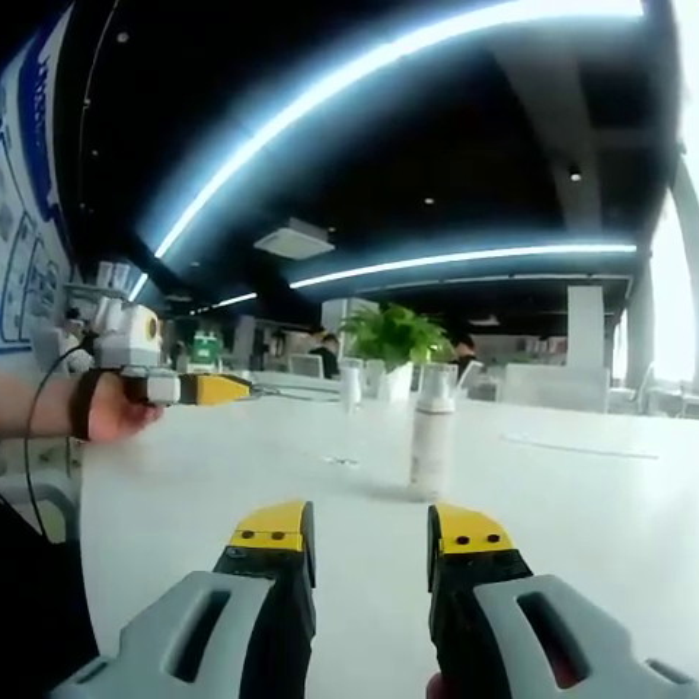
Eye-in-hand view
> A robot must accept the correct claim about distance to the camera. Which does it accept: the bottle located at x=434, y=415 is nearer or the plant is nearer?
The bottle is nearer.
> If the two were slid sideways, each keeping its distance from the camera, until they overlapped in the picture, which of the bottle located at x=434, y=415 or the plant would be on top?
The bottle.
